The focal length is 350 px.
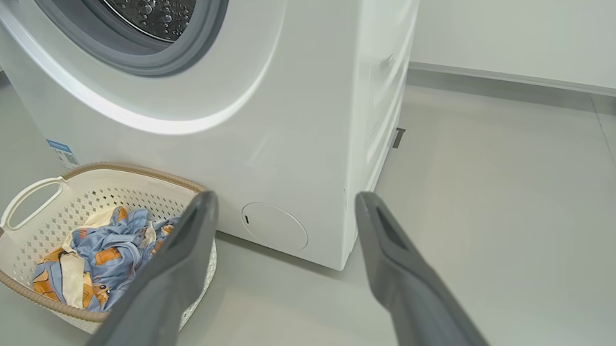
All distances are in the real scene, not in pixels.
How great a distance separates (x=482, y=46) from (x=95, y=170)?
0.868m

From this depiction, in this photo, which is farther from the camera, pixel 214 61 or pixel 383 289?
pixel 214 61

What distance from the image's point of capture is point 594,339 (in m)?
0.489

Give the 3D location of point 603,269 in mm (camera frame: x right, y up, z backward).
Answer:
(444, -146, -571)

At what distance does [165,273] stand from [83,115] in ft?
1.784

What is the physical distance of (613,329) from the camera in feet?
1.637

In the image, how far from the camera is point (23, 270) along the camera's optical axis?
1.496 ft

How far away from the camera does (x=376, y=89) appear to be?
425 millimetres

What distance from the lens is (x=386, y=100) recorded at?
0.549 metres

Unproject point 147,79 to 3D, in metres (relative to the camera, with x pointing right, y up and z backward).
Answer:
(-0.207, 0.122, -0.437)

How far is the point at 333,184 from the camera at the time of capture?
0.413m

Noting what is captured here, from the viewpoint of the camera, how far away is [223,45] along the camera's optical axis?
1.191ft

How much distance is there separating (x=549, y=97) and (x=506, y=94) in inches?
3.94

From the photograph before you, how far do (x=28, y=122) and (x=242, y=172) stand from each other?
0.837 metres

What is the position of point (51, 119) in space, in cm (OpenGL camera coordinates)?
(-42.9, 8.9, -54.8)

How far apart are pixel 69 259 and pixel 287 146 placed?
0.345 m

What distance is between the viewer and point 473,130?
33.34 inches

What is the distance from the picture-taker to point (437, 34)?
880mm

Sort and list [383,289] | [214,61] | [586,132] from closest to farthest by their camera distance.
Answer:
[383,289] → [214,61] → [586,132]

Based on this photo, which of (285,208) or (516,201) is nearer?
(285,208)

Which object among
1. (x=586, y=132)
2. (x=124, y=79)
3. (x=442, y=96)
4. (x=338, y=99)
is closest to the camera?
(x=338, y=99)

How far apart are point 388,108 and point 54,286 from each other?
53.9cm

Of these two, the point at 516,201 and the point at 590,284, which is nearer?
the point at 590,284
